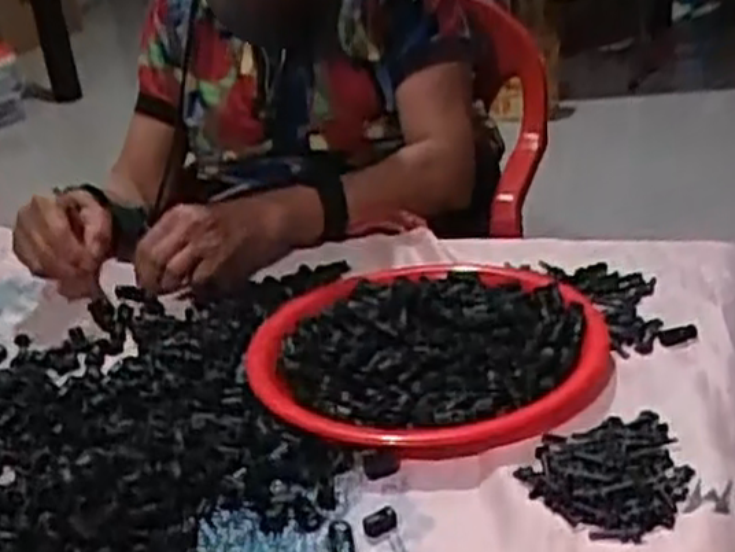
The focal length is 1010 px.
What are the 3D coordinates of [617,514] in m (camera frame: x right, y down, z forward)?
(0.140, 0.133, 0.569)

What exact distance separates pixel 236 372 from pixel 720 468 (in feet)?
1.14

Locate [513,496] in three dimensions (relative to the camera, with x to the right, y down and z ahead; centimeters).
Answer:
(8.8, 13.3, 61.4)

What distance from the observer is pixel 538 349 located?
0.73 meters

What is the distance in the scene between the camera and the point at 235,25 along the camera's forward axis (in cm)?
114.5

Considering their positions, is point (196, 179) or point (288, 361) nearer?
point (288, 361)

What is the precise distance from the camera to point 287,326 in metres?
0.79

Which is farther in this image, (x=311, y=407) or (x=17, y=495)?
(x=311, y=407)

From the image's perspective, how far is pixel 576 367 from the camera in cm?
71.7

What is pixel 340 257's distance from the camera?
986 millimetres

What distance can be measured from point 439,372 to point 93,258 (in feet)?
1.21

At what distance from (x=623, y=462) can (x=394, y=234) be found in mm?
456

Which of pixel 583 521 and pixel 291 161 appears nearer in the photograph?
pixel 583 521

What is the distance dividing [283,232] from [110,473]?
0.44 metres

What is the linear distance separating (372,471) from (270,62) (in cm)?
68.0

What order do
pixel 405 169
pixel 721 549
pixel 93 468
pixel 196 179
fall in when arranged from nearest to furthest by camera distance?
1. pixel 721 549
2. pixel 93 468
3. pixel 405 169
4. pixel 196 179

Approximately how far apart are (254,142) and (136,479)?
2.124 feet

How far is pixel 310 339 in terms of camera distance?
76.4 centimetres

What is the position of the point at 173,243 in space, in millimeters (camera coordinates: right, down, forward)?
(-173, -29, 906)

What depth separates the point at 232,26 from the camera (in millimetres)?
1160

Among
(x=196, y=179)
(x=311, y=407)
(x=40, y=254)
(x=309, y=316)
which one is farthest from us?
(x=196, y=179)

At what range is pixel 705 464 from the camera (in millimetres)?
609

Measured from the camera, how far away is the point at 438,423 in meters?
0.66
